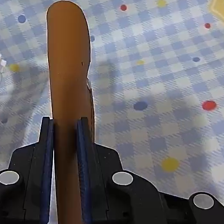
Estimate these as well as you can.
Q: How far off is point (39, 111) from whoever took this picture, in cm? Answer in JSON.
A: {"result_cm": 30.8}
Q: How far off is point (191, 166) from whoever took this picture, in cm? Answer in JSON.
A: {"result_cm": 21.9}
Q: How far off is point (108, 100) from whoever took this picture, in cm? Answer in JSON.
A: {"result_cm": 30.0}
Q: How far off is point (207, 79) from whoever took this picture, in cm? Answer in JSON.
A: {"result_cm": 28.7}
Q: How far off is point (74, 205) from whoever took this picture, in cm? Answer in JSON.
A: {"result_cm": 11.9}
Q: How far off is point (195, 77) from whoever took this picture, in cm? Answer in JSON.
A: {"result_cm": 29.6}
